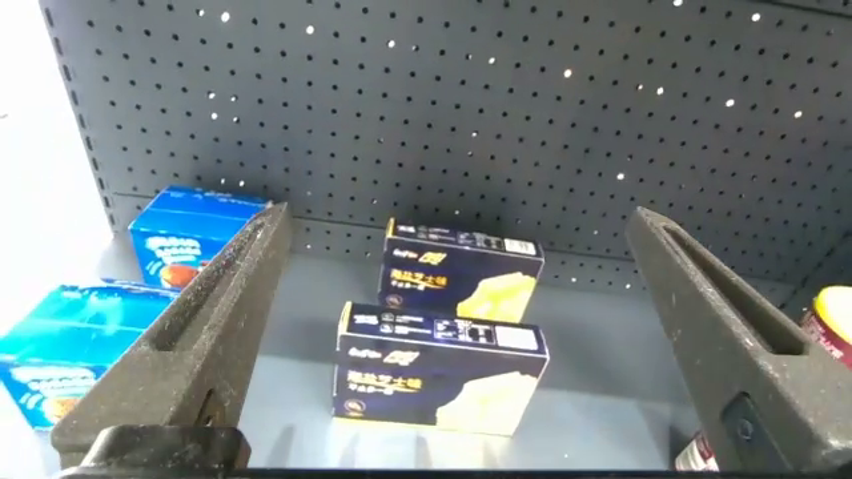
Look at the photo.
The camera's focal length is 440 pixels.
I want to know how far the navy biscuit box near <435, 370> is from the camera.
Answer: About 37.6 cm
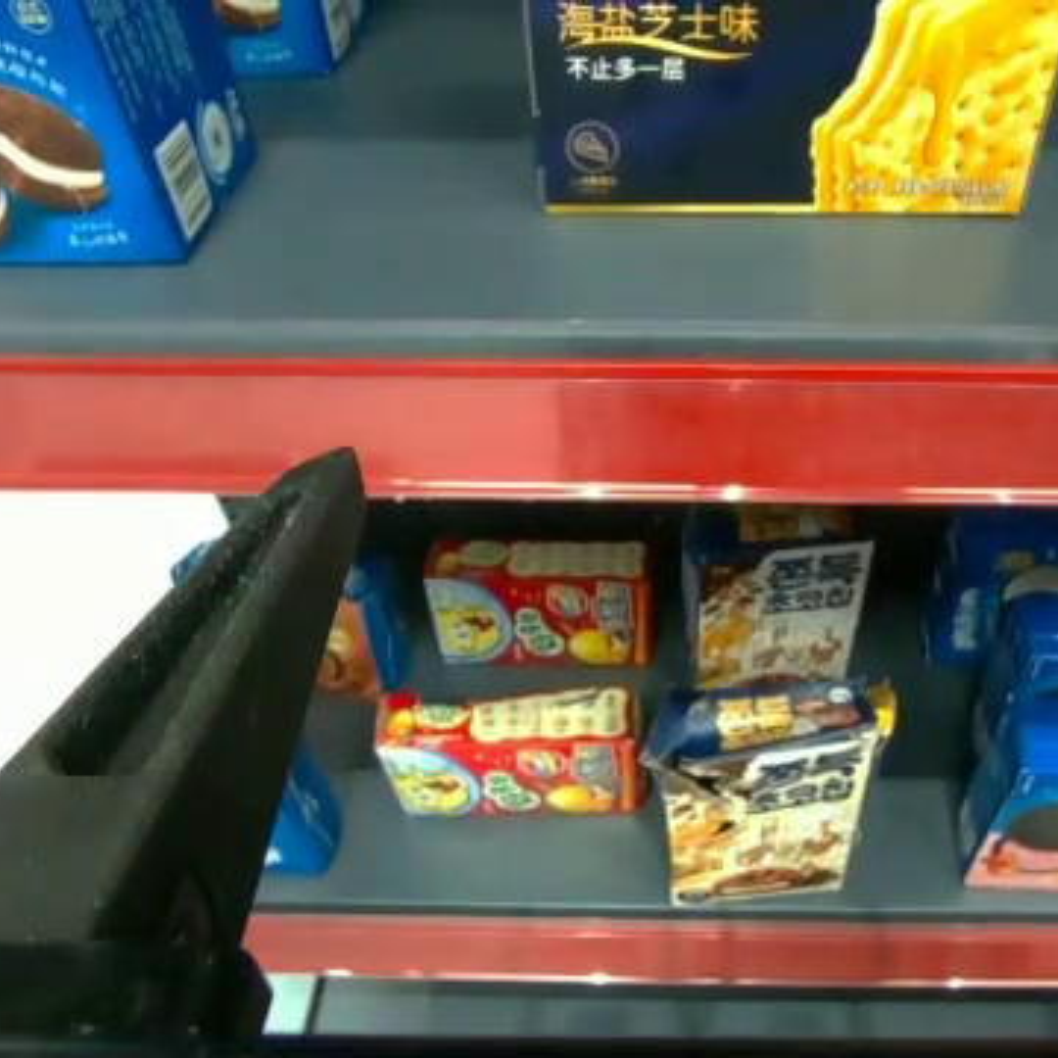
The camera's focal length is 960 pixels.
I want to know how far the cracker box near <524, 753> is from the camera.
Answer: About 55.7 cm
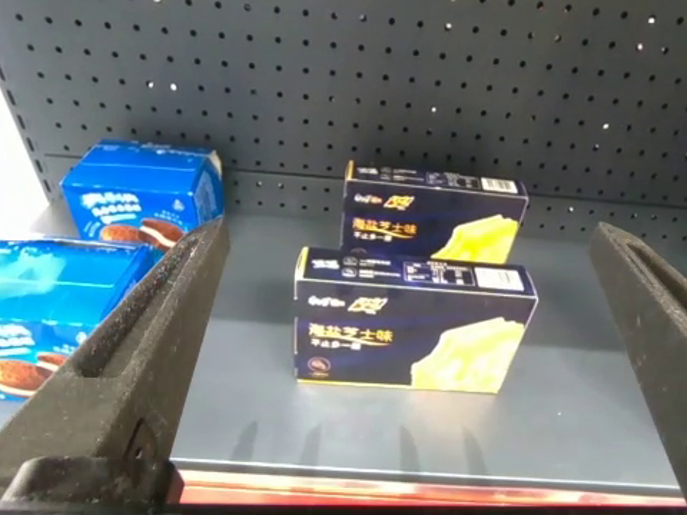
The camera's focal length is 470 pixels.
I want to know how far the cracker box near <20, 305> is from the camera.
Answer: About 27.6 cm
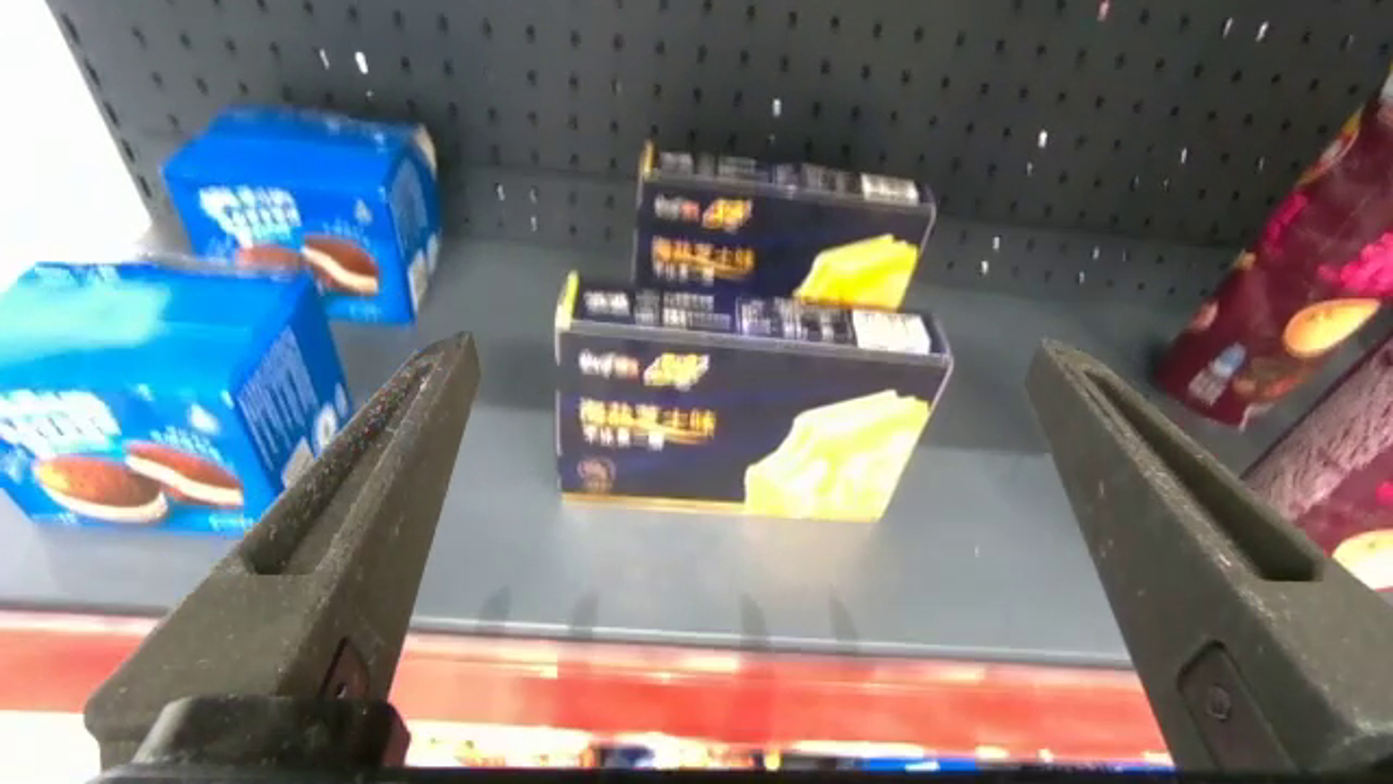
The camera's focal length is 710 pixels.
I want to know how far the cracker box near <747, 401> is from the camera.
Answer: About 29.9 cm
